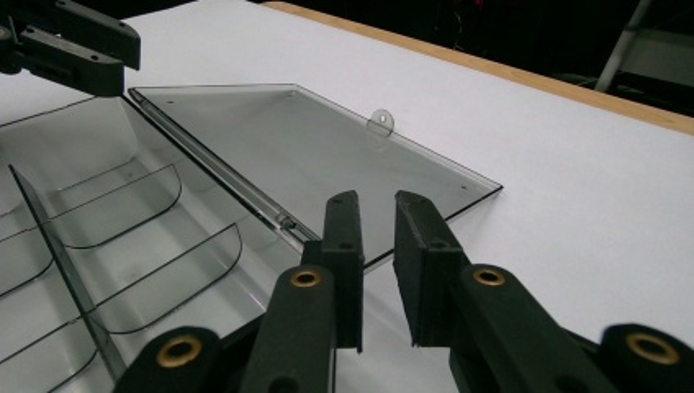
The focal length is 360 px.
Looking at this photo, what's the depth of the spot at (601, 225)? No need to be exact. Spell it out.
Answer: eighteen centimetres
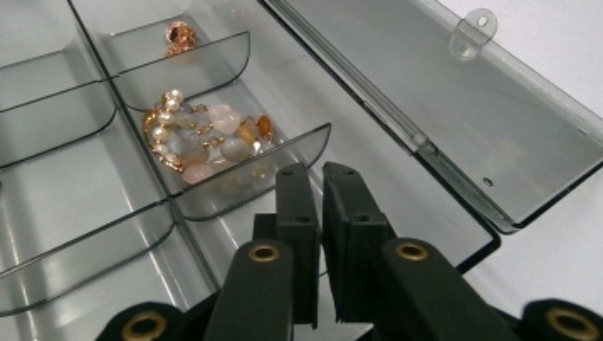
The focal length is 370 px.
Looking at this photo, what's the depth of the spot at (472, 173)? No need to be exact. Spell it out.
Answer: sixteen centimetres
